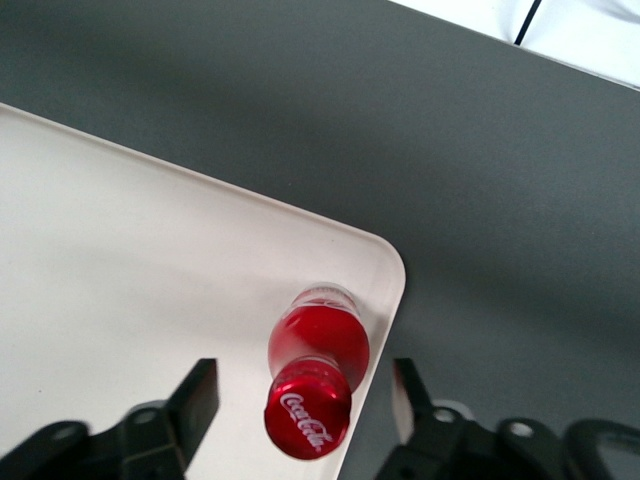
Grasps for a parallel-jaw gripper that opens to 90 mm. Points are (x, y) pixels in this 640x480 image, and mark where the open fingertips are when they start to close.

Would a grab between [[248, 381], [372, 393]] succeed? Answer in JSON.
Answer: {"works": true}

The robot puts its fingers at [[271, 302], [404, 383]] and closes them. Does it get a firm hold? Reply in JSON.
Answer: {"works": false, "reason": "slips"}

